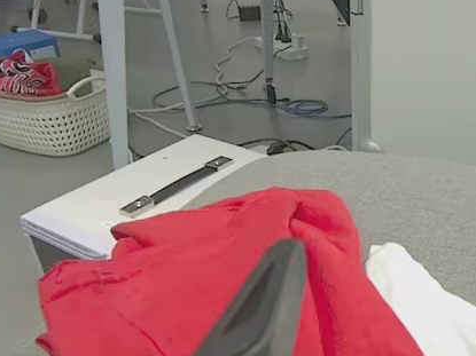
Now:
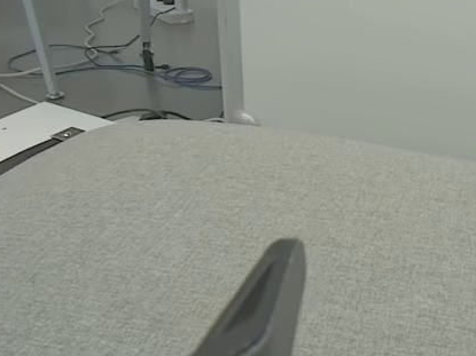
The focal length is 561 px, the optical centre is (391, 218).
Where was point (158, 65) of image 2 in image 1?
[280, 98]
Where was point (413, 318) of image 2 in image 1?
out of view
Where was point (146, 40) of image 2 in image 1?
[269, 76]
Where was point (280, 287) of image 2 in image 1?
on the gripper
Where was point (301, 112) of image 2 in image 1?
[423, 140]
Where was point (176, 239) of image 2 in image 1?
hidden
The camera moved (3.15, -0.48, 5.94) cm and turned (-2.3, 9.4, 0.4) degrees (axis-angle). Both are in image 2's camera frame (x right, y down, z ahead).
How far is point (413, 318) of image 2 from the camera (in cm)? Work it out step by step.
Same point in image 1: out of view, so can't triangulate
Estimated depth ≈ 27.4 cm
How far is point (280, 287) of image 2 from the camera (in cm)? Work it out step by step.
Same point in image 1: it moves with the camera, so can't triangulate
Estimated depth ≈ 8.9 cm
